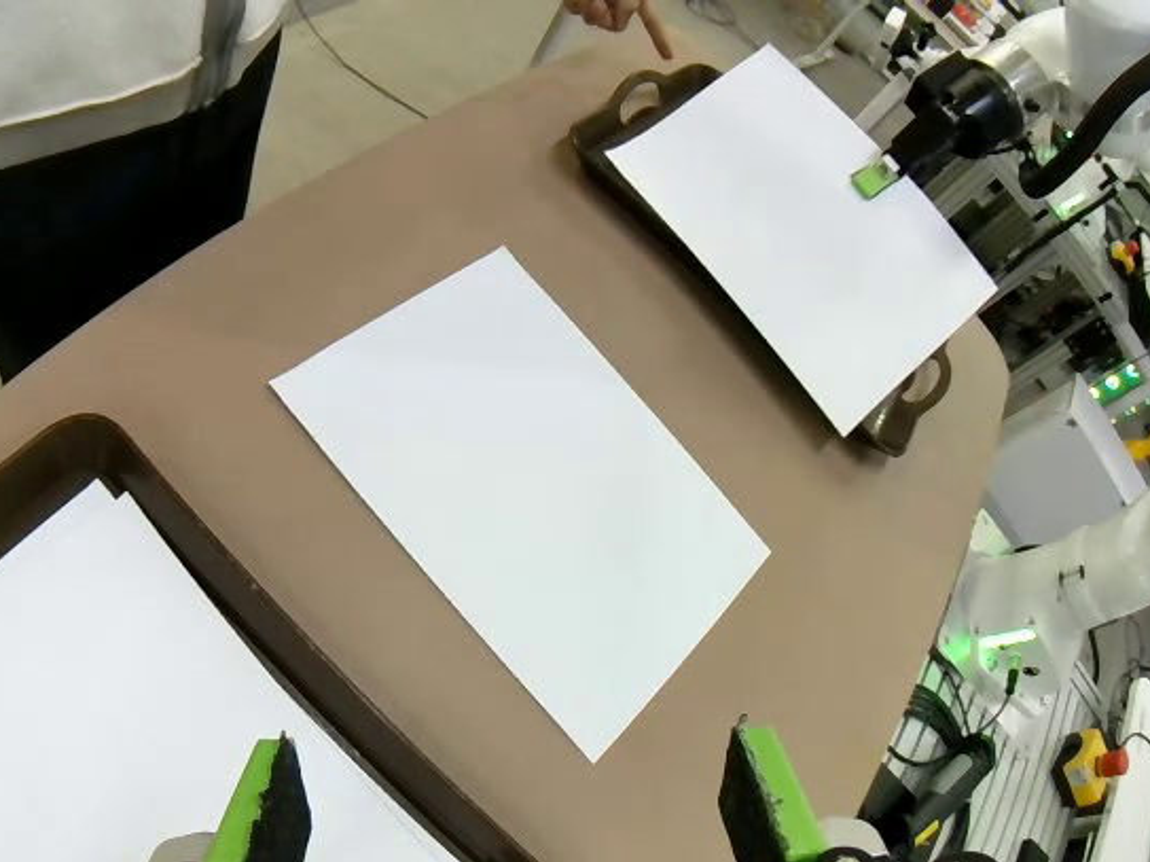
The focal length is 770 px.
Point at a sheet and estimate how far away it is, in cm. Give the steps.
Position in the image: (475, 418)
Opposite edges: (386, 316), (683, 658)
Size in pixels = sqrt((683 - 386)^2 + (658 - 316)^2) = 453 px
True size ≈ 29.2 cm
Depth = focal length * true size / size in pixels = 770 * 29.2 / 453 = 49.6 cm
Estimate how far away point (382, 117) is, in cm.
179.7
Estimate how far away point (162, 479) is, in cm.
37.0
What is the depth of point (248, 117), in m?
0.57
